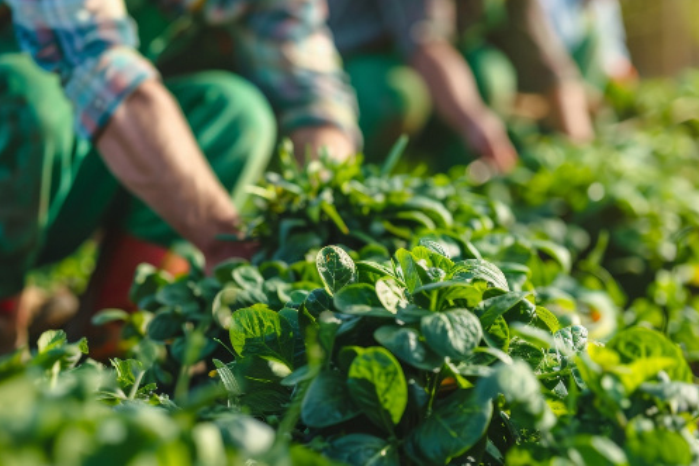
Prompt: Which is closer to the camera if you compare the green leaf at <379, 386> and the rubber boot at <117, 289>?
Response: the green leaf

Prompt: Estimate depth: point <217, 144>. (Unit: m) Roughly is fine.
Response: 1.84 metres

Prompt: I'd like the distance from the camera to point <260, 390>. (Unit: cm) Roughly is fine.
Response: 125 centimetres

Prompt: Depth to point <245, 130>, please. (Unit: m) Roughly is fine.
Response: 1.84 metres

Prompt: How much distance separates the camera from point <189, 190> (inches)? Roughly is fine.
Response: 62 inches

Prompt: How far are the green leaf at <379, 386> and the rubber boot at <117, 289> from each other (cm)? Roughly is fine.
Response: 79 centimetres

